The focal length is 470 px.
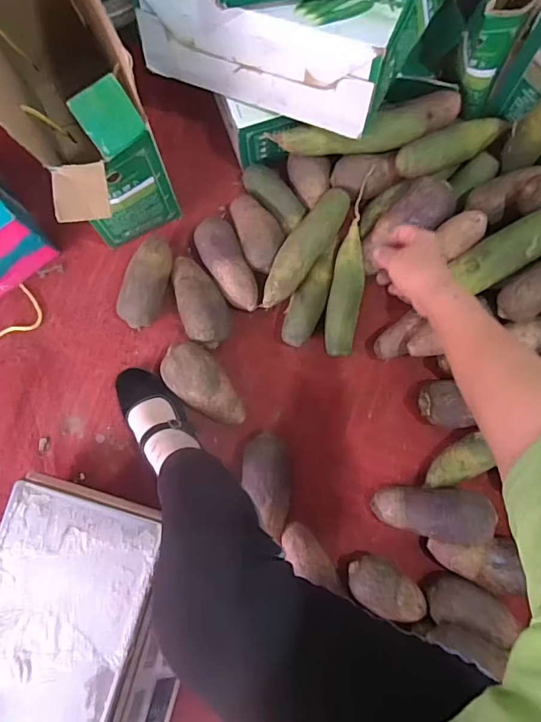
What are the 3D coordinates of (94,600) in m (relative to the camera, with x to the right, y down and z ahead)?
(-0.243, 0.331, 0.650)

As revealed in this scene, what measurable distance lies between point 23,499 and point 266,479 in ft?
1.153

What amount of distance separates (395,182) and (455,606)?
0.658m

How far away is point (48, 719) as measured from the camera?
2.072 ft

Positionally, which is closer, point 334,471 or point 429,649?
point 429,649

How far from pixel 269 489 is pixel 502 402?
41.2 centimetres

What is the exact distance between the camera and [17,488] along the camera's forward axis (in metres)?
0.679

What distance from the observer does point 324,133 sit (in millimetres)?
735

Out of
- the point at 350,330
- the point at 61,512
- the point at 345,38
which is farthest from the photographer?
the point at 350,330

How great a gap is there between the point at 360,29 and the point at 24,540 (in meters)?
0.814

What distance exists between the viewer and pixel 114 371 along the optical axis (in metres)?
0.813

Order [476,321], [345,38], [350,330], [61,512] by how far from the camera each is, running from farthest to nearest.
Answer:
[350,330] → [61,512] → [345,38] → [476,321]

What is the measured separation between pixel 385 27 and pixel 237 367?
0.513m

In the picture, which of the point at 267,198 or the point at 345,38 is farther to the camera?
the point at 267,198

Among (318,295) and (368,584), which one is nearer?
(368,584)

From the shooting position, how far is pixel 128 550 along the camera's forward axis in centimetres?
66.0

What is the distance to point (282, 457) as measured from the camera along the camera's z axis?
733 millimetres

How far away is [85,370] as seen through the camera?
0.817 metres

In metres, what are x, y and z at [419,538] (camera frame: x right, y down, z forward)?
(0.235, 0.280, 0.741)

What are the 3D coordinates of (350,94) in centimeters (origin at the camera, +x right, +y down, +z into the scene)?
(10.9, -36.0, 63.3)

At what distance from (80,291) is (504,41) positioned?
0.757 m

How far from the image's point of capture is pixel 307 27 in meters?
0.579

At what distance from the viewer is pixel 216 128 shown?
865 mm
